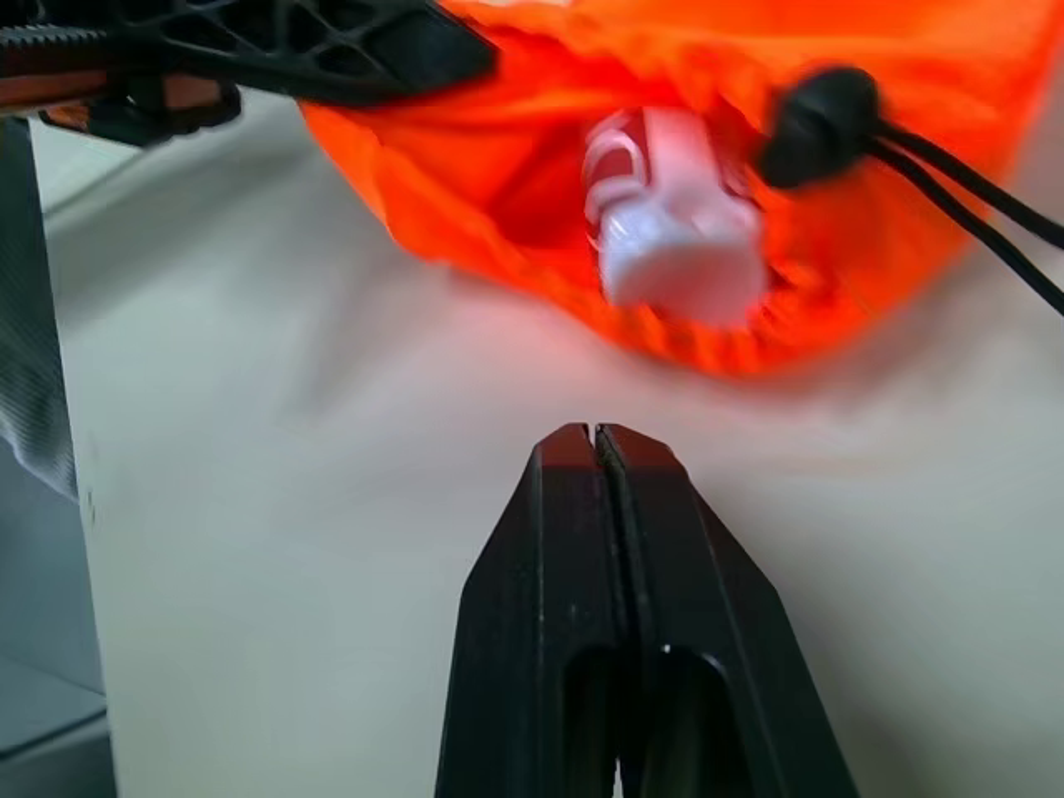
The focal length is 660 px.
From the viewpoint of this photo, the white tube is 4.5 in away.
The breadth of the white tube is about 1.2 in.
